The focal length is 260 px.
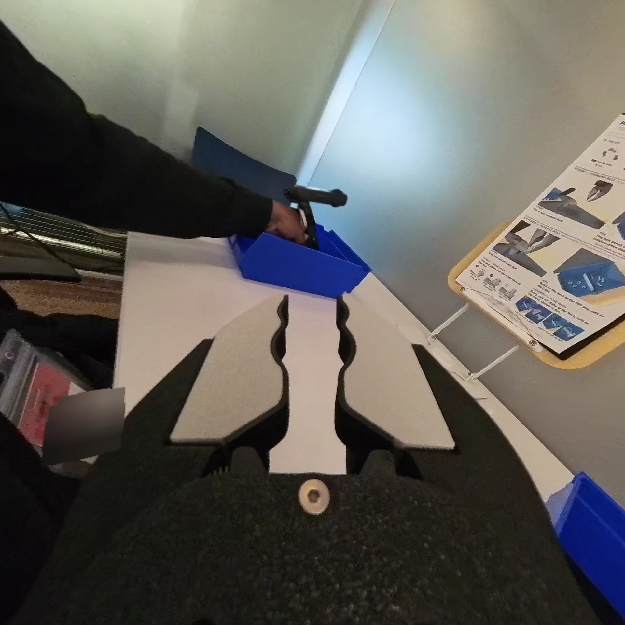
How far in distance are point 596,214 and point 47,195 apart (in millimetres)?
886

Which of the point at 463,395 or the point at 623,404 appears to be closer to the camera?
the point at 463,395

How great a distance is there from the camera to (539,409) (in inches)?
22.66

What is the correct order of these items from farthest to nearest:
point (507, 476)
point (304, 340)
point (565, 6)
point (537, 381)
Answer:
point (565, 6), point (537, 381), point (304, 340), point (507, 476)

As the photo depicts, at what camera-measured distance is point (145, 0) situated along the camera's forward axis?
87.2 cm

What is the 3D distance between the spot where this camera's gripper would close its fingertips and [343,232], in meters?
1.064

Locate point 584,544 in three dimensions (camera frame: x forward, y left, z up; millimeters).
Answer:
(308, -319, -272)

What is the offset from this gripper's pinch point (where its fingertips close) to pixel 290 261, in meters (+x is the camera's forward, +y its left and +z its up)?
(0.349, 0.040, 0.085)

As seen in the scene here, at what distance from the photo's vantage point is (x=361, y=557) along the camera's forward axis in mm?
41

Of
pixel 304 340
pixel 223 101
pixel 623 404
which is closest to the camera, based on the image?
pixel 304 340

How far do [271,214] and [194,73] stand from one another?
3.355ft

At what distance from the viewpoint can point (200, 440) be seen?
0.061 m

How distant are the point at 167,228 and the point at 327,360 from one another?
1.016 ft

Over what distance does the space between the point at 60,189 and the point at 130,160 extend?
8.0 cm

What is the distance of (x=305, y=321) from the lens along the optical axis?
477mm

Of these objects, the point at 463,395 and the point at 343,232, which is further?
the point at 343,232

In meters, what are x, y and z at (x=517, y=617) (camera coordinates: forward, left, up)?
(0.036, -0.029, -0.042)

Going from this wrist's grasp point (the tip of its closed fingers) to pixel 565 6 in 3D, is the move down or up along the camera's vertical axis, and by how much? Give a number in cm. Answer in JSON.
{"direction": "up", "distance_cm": 71.9}

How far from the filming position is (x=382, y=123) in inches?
41.11

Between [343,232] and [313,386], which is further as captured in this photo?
[343,232]

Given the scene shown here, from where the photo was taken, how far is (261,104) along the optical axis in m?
1.197

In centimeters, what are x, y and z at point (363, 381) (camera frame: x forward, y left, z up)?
(7.6, -1.5, -2.0)

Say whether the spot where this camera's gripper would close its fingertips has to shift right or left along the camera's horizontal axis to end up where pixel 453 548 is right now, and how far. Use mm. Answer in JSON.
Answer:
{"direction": "right", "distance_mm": 23}

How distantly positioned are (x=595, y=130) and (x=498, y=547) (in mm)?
880

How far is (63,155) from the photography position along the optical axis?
0.885 ft

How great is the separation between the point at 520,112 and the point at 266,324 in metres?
0.948

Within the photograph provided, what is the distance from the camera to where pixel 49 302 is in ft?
3.422
